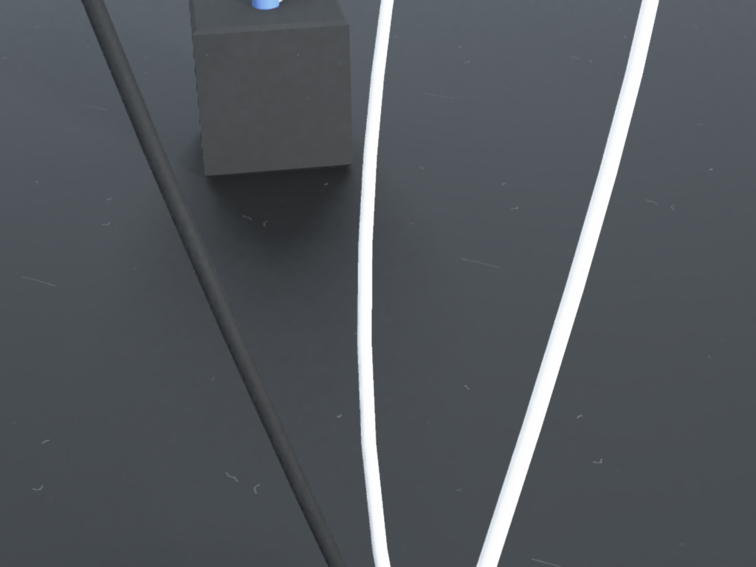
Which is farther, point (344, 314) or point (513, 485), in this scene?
point (344, 314)

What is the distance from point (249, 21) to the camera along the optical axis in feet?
1.90

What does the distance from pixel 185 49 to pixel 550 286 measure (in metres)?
0.33

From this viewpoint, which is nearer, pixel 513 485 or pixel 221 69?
pixel 513 485

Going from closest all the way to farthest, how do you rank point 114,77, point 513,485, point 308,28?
point 114,77, point 513,485, point 308,28

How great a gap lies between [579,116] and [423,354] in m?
0.23

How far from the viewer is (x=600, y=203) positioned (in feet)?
1.02

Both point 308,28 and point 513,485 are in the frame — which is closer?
point 513,485

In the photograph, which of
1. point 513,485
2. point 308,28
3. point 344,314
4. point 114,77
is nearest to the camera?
point 114,77

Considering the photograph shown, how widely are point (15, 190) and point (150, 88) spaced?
0.13 meters

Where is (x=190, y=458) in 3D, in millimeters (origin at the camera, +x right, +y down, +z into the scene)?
(-61, 57, 426)

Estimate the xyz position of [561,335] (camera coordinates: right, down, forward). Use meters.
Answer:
(0.042, 0.012, 0.298)

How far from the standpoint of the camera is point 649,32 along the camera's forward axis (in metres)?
0.34

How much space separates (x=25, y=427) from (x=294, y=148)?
0.701 ft

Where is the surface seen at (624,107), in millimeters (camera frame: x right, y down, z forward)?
(61, -44, 322)

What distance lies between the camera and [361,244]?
0.30 metres

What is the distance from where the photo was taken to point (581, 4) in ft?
2.67

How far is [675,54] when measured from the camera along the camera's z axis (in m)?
0.74

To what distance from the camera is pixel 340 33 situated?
580 mm

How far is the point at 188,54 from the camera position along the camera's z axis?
0.75 m

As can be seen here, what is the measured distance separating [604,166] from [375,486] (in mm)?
96

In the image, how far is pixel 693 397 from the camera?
45.2 centimetres

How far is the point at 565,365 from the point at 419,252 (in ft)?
0.32
